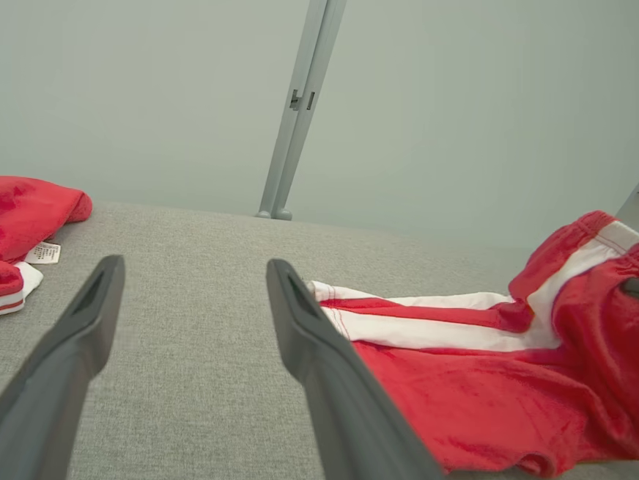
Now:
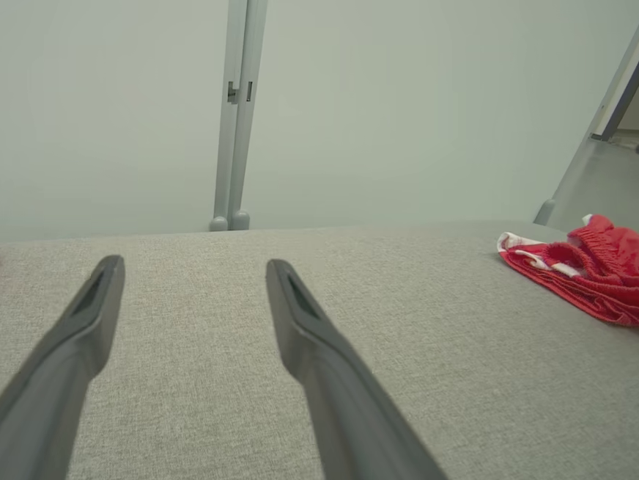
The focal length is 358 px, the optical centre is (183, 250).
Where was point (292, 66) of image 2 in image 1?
[355, 82]
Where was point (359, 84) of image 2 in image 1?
[415, 106]
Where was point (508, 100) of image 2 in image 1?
[560, 141]
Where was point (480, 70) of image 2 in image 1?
[536, 108]
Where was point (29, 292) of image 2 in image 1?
[119, 235]
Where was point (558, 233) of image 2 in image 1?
hidden
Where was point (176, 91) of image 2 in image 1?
[246, 92]
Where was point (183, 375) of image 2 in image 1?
[238, 307]
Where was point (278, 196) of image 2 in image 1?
[321, 200]
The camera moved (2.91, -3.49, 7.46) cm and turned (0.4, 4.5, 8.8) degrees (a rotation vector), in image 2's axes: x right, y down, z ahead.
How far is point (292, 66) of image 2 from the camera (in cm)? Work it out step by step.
Same point in image 1: (355, 82)
Lens distortion: small
Without the rotation = (355, 82) rotated by (-0.4, -4.5, -8.8) degrees = (295, 69)
Disparity in x = 295 - 292 = 3 px, too small to triangulate
Depth ≈ 63.2 cm
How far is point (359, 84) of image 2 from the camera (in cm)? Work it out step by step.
Same point in image 1: (415, 106)
Lens distortion: small
Without the rotation = (415, 106) rotated by (-0.4, -4.5, -8.8) degrees = (353, 85)
Disparity in x = 353 - 359 = -6 px, too small to triangulate
Depth ≈ 67.1 cm
